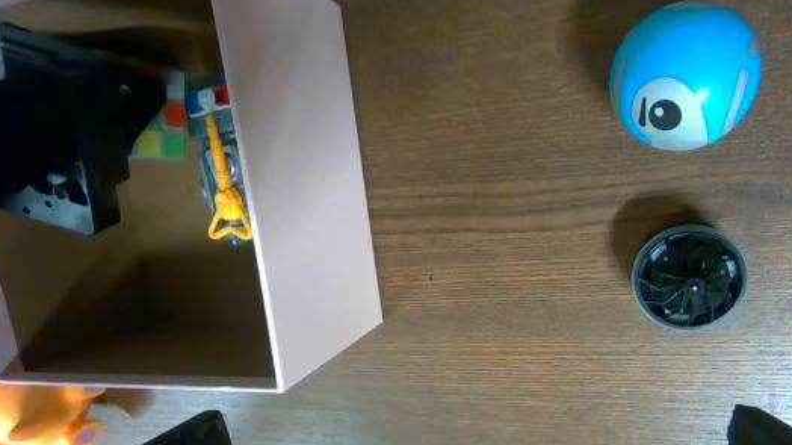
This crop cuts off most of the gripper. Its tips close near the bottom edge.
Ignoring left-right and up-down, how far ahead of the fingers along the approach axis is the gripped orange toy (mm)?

The approach-axis offset between the TCP and the gripped orange toy is 188 mm.

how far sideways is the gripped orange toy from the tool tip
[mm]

The side-to-side move that centers the gripper on the gripped orange toy is 300 mm to the left.

